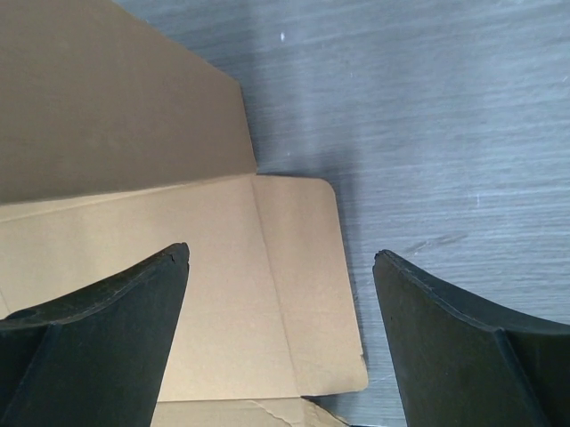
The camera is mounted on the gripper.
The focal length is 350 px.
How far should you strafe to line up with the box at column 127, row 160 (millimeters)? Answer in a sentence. It's 46 mm left.
